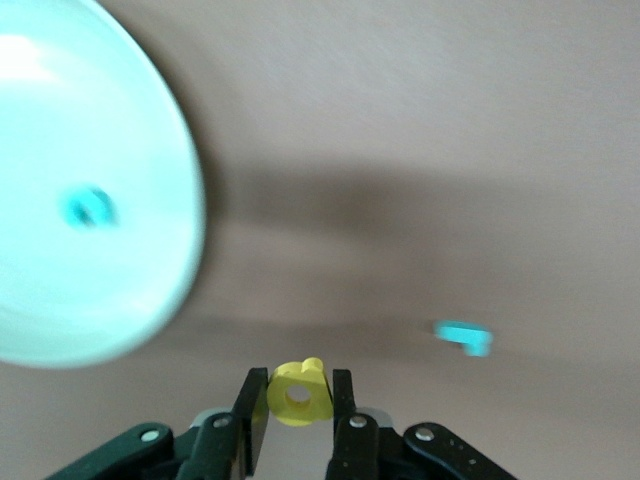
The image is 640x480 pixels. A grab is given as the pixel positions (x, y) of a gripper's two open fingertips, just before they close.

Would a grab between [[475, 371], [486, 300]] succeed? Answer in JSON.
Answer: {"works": true}

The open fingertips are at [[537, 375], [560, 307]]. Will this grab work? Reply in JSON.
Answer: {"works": false, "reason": "misses"}

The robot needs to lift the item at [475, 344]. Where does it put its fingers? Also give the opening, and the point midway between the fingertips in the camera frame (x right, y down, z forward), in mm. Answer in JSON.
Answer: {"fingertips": [[465, 385], [471, 282]], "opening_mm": 66, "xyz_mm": [81, 51, 216]}

